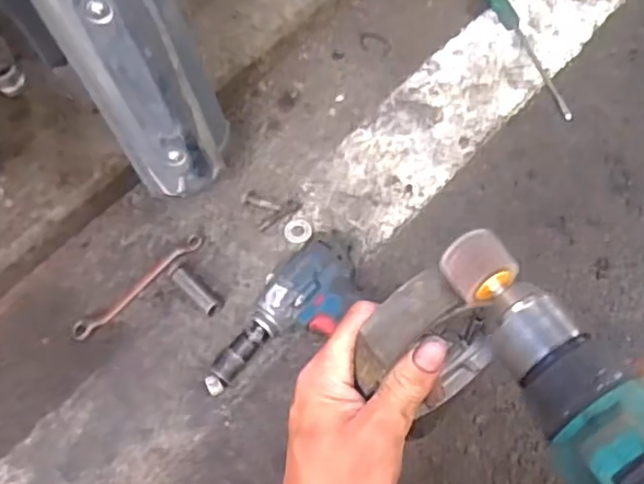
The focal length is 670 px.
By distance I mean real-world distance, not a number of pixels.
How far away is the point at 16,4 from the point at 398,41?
50.6 cm

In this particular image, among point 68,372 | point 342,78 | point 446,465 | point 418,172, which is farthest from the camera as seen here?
point 342,78

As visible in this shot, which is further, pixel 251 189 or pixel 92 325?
pixel 251 189

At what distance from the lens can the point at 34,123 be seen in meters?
0.939

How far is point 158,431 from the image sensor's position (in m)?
0.759

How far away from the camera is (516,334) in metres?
0.285

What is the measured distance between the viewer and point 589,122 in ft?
2.971

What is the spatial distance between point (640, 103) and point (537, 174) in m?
0.183

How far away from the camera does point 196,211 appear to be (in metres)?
0.910

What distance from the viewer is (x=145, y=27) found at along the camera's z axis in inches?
27.64

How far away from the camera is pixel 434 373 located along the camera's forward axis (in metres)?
0.334

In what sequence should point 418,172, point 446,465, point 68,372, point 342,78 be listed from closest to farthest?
1. point 446,465
2. point 68,372
3. point 418,172
4. point 342,78

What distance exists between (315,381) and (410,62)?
0.739m

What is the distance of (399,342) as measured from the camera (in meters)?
0.326

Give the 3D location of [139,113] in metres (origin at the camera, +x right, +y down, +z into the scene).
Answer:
(-0.184, -0.129, 0.750)

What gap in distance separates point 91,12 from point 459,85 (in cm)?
49.5

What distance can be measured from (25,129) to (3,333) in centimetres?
26.7

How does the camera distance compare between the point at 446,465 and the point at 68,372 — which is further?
the point at 68,372

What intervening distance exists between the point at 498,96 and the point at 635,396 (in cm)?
74.9

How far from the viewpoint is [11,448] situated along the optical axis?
782mm

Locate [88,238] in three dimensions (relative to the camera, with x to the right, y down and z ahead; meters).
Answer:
(-0.290, 0.001, 0.904)

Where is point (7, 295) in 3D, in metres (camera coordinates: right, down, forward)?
(-0.374, 0.070, 0.865)
